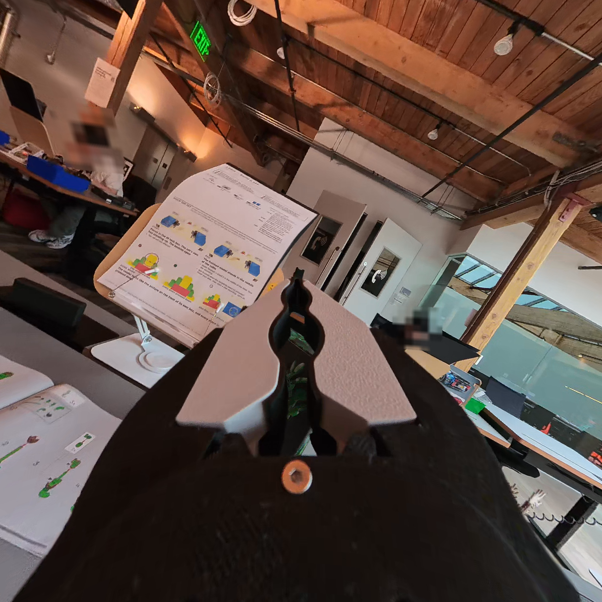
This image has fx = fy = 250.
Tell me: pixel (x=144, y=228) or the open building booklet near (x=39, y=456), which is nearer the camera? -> I'd say the open building booklet near (x=39, y=456).
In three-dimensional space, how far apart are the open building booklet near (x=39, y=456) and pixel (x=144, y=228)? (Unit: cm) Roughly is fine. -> Approximately 41 centimeters.
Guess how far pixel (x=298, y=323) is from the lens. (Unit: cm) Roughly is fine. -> 146 centimeters from the camera.
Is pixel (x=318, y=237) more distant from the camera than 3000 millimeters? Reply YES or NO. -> YES
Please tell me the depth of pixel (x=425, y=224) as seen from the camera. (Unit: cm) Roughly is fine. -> Close to 444 centimeters.
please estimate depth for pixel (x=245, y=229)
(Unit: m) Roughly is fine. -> Pixel (x=245, y=229) sits about 0.54 meters away.
